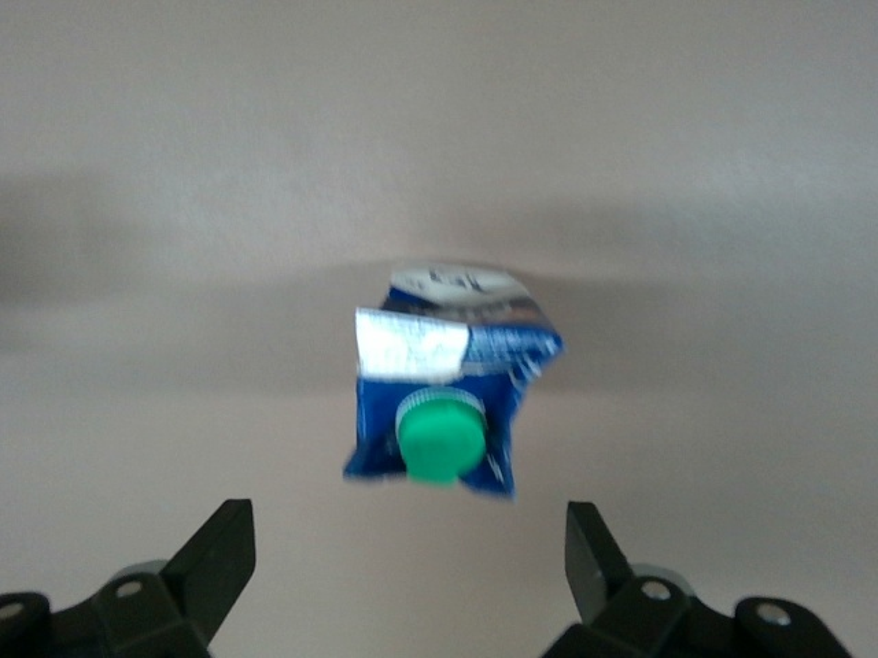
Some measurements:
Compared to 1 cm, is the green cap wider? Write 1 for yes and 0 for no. 1
